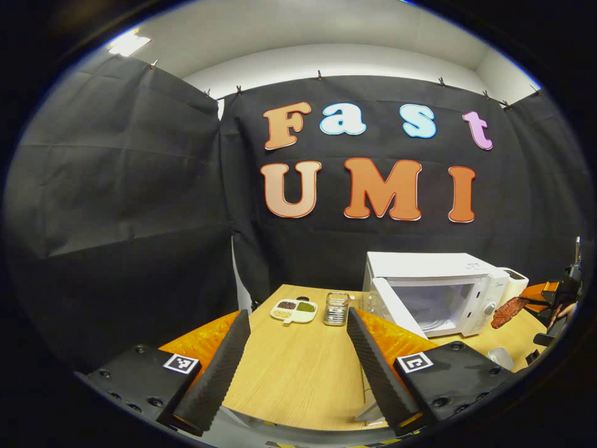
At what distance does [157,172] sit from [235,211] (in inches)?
20.97

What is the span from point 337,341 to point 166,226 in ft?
2.59

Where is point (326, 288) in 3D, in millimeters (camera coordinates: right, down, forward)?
(147, 384, 993)

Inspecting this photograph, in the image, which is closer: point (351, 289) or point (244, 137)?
point (351, 289)

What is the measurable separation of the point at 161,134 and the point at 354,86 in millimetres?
1034

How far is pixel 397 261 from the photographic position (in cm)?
53.7

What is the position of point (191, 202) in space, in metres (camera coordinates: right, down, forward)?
(-0.507, -0.118, 0.842)

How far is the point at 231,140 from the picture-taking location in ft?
3.54

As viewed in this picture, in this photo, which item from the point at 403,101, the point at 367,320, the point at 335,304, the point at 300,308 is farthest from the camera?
the point at 403,101

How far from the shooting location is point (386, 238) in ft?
2.81

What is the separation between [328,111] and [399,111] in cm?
38.1

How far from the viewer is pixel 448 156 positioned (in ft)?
2.39

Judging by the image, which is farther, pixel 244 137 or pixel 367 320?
pixel 244 137

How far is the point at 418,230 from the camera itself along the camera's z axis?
80.9 cm

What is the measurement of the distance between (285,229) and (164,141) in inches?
31.10

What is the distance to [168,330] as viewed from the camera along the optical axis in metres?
0.61

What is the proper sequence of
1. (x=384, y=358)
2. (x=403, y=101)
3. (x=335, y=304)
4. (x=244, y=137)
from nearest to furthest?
(x=384, y=358), (x=335, y=304), (x=403, y=101), (x=244, y=137)

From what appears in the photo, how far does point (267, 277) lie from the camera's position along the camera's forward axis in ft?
3.90

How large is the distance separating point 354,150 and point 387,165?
0.17 metres

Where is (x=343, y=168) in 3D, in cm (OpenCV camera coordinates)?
(21.1, -29.6, 88.3)

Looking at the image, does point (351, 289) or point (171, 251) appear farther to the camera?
point (351, 289)

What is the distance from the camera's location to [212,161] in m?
1.01

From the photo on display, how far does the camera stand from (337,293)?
2.173ft
